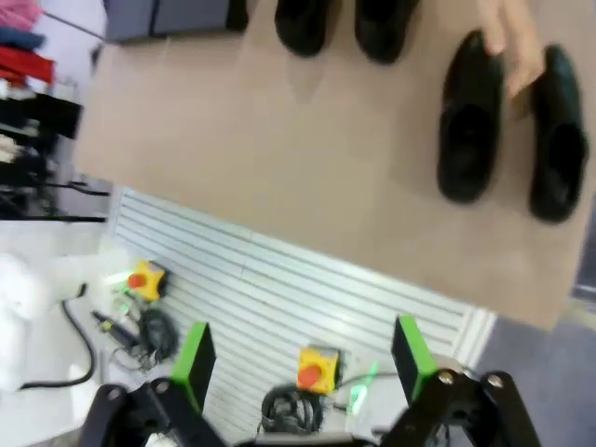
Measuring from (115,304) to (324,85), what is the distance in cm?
79.2

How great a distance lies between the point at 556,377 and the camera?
1.09 metres

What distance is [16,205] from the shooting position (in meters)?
2.38

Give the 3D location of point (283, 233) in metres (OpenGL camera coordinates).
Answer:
(-0.024, -0.005, -0.563)

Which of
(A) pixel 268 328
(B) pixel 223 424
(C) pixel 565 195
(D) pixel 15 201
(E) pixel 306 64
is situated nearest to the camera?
(C) pixel 565 195

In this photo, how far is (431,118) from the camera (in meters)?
0.47

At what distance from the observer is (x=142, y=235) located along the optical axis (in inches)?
35.04

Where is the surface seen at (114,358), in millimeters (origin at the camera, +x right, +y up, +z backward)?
(-597, -415, -930)

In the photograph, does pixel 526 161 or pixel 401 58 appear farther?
pixel 401 58

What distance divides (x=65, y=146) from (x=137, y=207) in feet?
7.39

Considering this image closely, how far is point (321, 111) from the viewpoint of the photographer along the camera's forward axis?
20.97 inches

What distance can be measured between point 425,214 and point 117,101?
76.7 cm

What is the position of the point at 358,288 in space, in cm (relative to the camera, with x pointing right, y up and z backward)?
(11.8, -11.4, -65.4)

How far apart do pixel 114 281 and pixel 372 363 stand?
26.84 inches

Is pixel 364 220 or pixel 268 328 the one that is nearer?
pixel 364 220

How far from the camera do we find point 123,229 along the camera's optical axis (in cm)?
92.6

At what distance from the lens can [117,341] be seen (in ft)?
2.94

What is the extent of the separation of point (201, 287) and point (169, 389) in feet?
2.42

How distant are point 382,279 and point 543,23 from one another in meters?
0.56

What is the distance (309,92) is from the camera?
21.29 inches

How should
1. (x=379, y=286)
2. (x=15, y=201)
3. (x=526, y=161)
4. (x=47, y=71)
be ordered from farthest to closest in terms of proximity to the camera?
(x=15, y=201), (x=47, y=71), (x=379, y=286), (x=526, y=161)

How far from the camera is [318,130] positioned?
53.6cm
